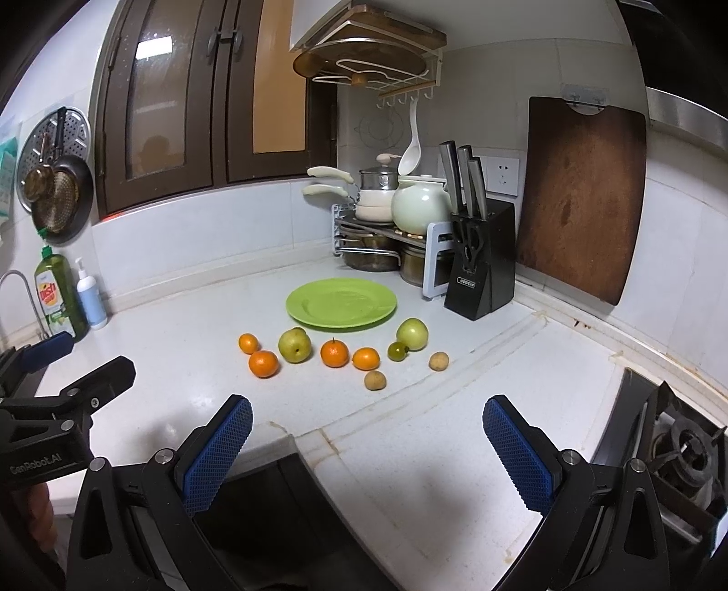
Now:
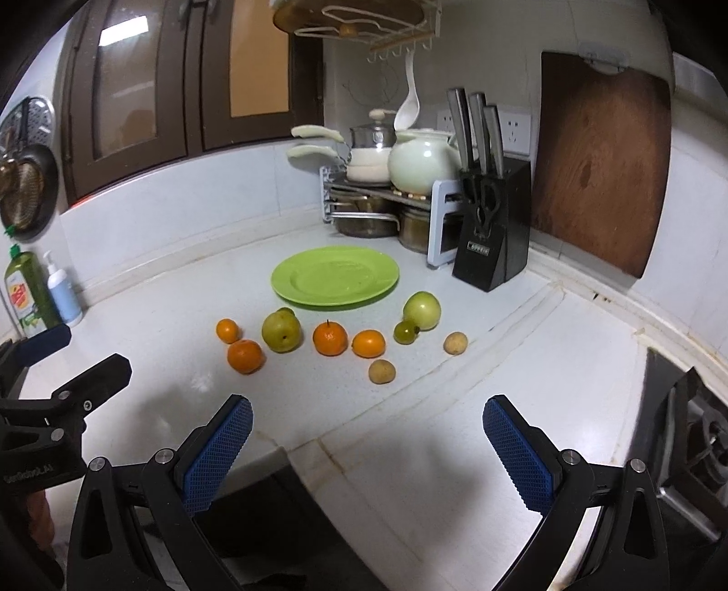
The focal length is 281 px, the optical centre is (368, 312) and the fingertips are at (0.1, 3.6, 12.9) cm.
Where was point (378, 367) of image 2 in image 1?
[371, 376]
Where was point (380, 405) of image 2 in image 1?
[372, 406]
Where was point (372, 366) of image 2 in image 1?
[367, 376]
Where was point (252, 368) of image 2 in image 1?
[269, 374]
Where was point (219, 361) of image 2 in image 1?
[241, 368]
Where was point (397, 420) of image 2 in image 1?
[384, 418]
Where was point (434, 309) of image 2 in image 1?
[422, 333]
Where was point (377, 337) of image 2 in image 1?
[373, 353]
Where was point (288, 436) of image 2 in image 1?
[296, 426]
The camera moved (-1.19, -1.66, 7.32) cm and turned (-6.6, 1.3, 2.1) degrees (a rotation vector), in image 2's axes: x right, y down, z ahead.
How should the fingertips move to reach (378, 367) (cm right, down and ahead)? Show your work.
In image 1: (371, 376)
Lens distortion: small
Corrected for the turn = (371, 376) rotated by (6.6, -1.3, -2.1) degrees = (366, 343)
Parallax in y = 343 - 367 = -24 px
Pixels from centre = 343 - 312 = 31 px
Depth = (focal length · move down - pixels from centre · move ahead) / parallax = (281 · (-1.66) - 31 · 7.32) / (-24) = (-466.46 - 226.92) / (-24) = -693.38 / (-24) = 28.9 cm
Right of the camera = (x - centre x) · depth / focal length = (378 - 368) · 28.9 / 281 = 1.0 cm
Down from the camera = (y - centre y) · depth / focal length = (367 - 312) · 28.9 / 281 = 5.7 cm
From the fingertips = (right, down, depth) - fingertips = (1.0, 5.7, 28.9) - (0.1, 3.6, 12.9) = (0.9, 2.1, 16.0) cm
If I closed now, would that point be between the fingertips? no
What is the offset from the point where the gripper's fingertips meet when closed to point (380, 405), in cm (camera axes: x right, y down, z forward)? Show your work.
In image 1: (372, 406)
Lens distortion: small
Corrected for the turn = (372, 406) rotated by (6.6, -1.3, -2.1) degrees = (368, 371)
Parallax in y = 371 - 405 = -34 px
Pixels from centre = 371 - 312 = 59 px
Depth = (focal length · move down - pixels from centre · move ahead) / parallax = (281 · (-1.66) - 59 · 7.32) / (-34) = (-466.46 - 431.88) / (-34) = -898.34 / (-34) = 26.4 cm
Right of the camera ≈ 1.2 cm
Down from the camera ≈ 9.1 cm
From the fingertips = (right, down, depth) - fingertips = (1.2, 9.1, 26.4) - (0.1, 3.6, 12.9) = (1.1, 5.5, 13.5) cm
If I closed now, would that point be between the fingertips? no
